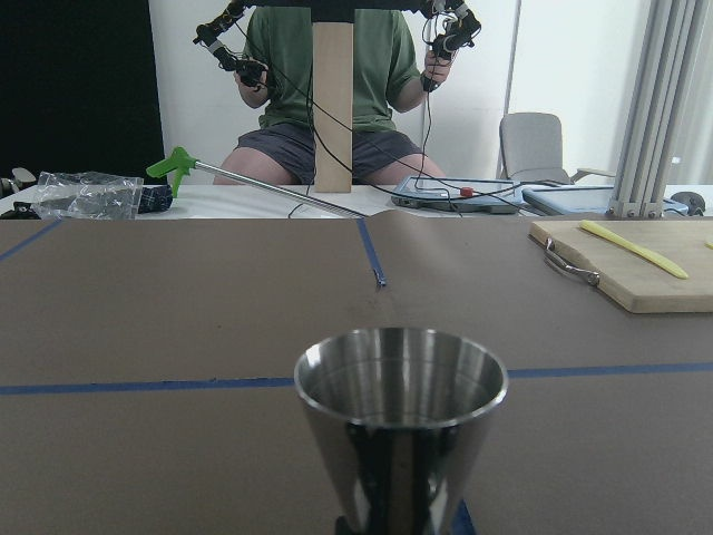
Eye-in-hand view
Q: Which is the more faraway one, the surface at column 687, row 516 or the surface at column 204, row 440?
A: the surface at column 204, row 440
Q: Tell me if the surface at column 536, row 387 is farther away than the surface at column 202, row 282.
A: no
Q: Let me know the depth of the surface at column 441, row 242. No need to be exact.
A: 63 cm
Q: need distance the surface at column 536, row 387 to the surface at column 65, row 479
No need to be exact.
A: 29 cm
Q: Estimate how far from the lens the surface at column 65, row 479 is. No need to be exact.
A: 27 cm
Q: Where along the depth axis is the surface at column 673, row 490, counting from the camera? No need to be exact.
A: 26 cm
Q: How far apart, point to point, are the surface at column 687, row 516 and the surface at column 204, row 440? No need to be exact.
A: 25 cm
